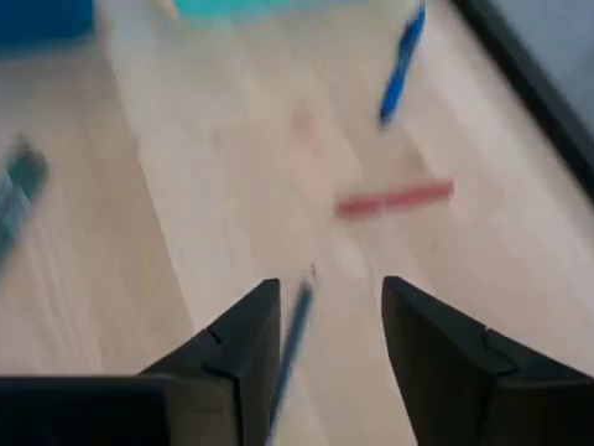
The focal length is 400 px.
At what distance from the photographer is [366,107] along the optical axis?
0.304m

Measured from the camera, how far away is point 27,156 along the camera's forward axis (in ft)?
0.786

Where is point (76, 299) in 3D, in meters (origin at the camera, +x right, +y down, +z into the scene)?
(-0.119, 0.041, 0.213)

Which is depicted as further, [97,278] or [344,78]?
[344,78]

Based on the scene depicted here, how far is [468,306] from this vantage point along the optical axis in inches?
9.94

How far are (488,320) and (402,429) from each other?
8.8cm

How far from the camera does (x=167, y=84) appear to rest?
280 mm

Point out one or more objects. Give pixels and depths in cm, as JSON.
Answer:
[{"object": "thin blue stick", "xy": [293, 336], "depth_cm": 22.6}, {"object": "blue pen", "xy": [401, 62], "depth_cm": 32.2}, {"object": "red crayon", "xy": [395, 200], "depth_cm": 27.4}]

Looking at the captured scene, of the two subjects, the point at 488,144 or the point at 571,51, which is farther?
the point at 571,51

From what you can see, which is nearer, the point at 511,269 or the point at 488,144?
the point at 511,269

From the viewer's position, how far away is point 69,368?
0.199m

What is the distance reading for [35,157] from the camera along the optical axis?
240 mm

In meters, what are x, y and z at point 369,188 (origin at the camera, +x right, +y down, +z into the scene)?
(0.049, -0.023, 0.274)

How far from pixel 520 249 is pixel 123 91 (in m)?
0.293

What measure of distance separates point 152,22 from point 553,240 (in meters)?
0.335

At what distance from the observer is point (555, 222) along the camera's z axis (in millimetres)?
291

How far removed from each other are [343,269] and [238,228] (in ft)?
0.228

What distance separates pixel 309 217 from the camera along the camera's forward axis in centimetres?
25.8
